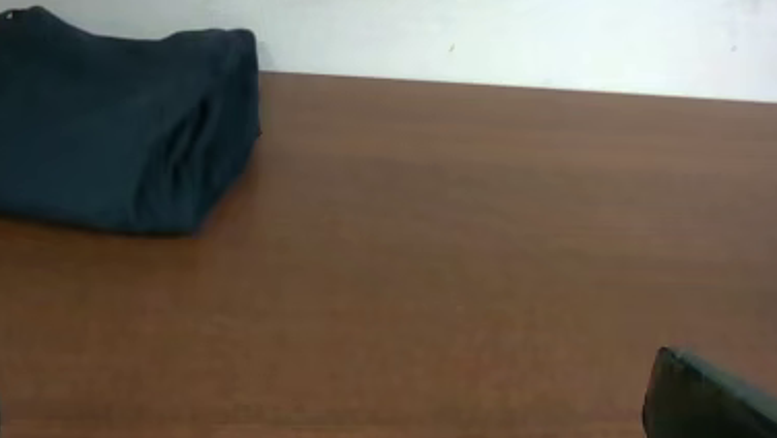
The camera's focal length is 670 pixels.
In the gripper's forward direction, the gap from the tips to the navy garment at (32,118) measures 31.6 centimetres.
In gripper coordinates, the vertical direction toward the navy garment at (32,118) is down.
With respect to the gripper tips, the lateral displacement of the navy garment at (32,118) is 18.7 centimetres left.
